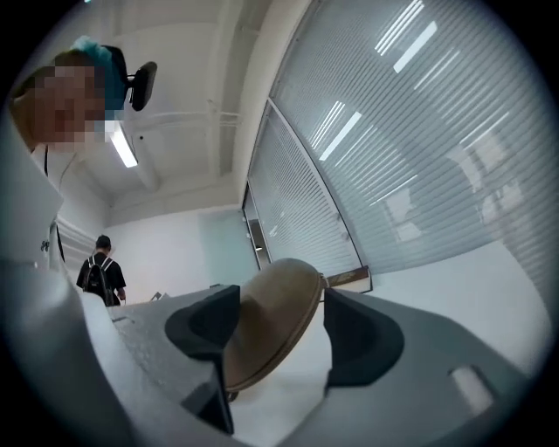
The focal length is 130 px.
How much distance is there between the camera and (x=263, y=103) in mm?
1023

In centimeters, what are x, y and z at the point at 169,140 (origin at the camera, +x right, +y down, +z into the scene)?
(-209.0, -151.9, 178.1)

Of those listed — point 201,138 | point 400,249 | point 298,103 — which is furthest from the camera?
point 201,138

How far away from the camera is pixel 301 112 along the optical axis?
0.673 metres

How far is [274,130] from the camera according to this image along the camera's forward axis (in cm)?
100.9

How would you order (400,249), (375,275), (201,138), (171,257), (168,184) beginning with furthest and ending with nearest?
(168,184)
(201,138)
(171,257)
(375,275)
(400,249)

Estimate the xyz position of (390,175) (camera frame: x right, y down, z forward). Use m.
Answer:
(0.380, -0.154, 0.358)

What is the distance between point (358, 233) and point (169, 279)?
269.0 cm

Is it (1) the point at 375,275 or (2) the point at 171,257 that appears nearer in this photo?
(1) the point at 375,275

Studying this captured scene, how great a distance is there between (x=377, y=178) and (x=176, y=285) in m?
2.773

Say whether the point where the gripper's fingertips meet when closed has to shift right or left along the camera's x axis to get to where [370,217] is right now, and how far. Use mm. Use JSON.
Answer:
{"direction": "right", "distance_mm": 365}

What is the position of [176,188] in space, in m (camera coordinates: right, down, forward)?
(-2.327, -0.737, 2.458)

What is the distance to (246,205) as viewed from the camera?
8.484 feet

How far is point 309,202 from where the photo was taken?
782 millimetres

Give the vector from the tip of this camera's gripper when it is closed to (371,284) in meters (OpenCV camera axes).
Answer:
(0.301, 0.152, 0.241)

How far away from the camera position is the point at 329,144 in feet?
1.850

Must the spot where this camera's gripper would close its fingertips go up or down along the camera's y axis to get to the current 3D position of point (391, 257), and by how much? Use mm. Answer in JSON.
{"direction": "down", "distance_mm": 83}

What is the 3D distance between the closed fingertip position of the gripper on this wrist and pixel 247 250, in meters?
2.413

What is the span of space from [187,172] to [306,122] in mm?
3103

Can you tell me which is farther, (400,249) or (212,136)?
(212,136)

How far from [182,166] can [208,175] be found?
63.2 centimetres

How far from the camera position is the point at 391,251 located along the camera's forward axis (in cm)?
39.2

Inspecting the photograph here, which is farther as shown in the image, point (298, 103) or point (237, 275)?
point (237, 275)

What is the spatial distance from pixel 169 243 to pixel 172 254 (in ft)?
0.750

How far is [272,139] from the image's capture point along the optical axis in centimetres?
106.2

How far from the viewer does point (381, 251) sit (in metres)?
0.431

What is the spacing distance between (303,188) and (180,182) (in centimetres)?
310.2
